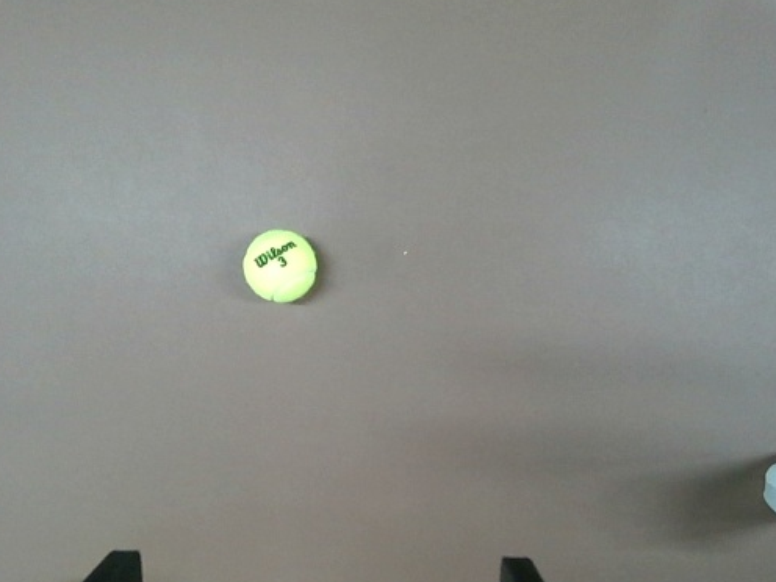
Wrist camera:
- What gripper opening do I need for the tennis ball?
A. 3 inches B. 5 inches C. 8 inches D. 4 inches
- A
